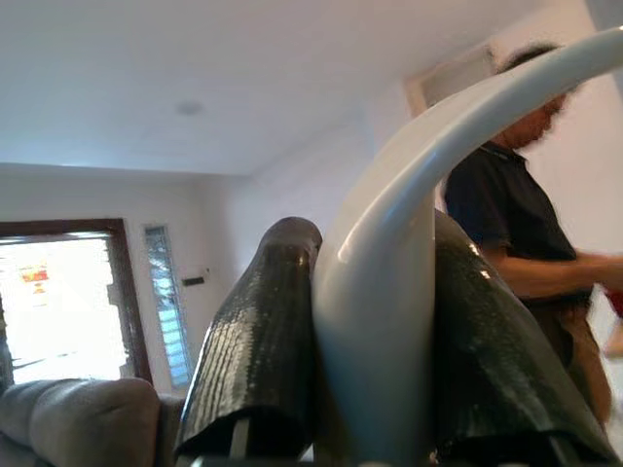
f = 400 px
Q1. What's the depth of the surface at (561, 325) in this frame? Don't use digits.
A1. Nine hundred fifty-seven millimetres

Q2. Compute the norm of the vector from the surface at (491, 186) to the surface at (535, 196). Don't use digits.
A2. One hundred forty-five millimetres

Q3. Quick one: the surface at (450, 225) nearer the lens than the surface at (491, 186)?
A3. Yep

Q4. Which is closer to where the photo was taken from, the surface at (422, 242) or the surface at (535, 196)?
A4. The surface at (422, 242)

